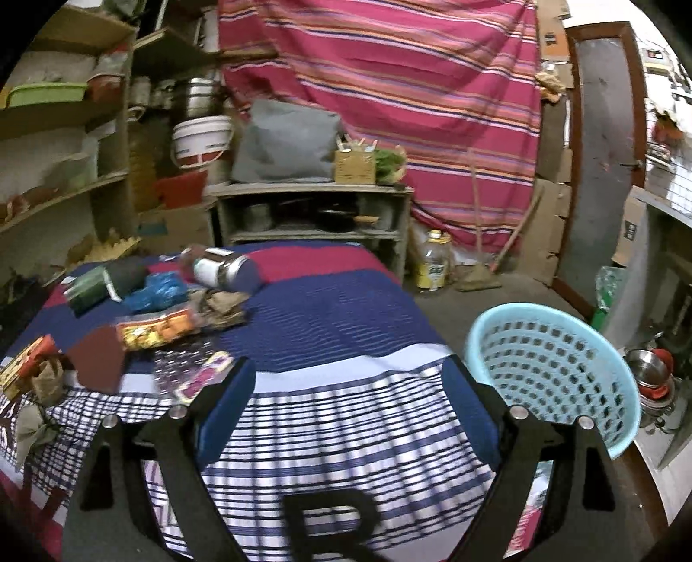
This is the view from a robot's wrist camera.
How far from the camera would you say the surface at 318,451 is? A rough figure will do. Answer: approximately 6 inches
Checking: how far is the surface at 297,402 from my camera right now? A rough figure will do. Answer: approximately 8 inches
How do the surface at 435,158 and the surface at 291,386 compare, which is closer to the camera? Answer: the surface at 291,386
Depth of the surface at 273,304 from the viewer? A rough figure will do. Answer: approximately 13 inches
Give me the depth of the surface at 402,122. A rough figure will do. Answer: approximately 46 inches
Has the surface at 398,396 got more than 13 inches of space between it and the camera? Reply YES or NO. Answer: NO
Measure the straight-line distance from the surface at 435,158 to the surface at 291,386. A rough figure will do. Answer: approximately 56 inches
